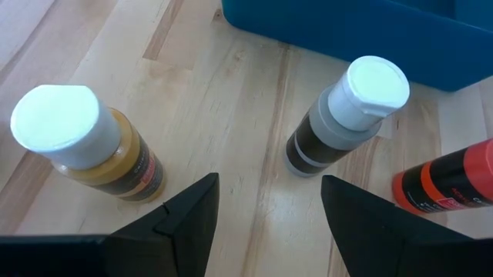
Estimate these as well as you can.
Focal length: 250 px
A vertical line sweeps across the photo from right to left. Which does it reach last, the dark bottle at (339, 118) or the yellow bottle at (85, 146)?
=> the yellow bottle
A person stands opposite the camera, facing it. Is 'reach right from the dark bottle at (339, 118)' the right advice for getting the yellow bottle at (85, 146)?
=> yes
